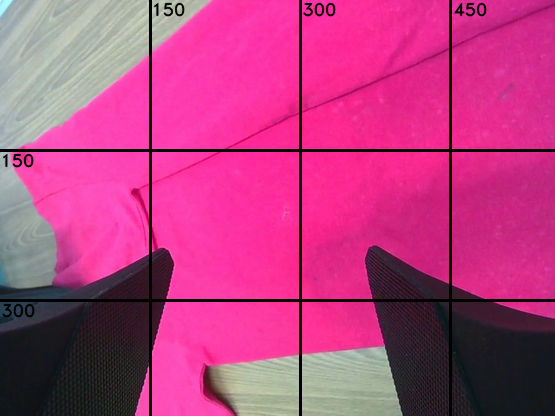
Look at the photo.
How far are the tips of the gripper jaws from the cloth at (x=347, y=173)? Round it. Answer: 14 cm
